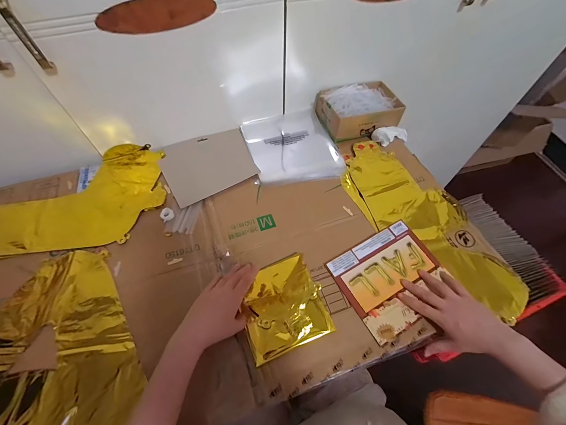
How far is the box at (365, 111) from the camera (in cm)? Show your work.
Edge pixels: (318, 120), (404, 105)
Physical span: about 22.2 cm
Apparent span = sqrt((404 - 318)^2 + (120 - 105)^2) = 87 px
Focal length: about 260 px
Depth = focal length * physical span / apparent span = 260 * 22.2 / 87 = 66.3 cm
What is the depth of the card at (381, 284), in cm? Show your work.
Edge pixels: (363, 240), (419, 319)
Physical span: about 18.1 cm
Apparent span = sqrt((419 - 363)^2 + (319 - 240)^2) = 97 px
Depth = focal length * physical span / apparent span = 260 * 18.1 / 97 = 48.5 cm
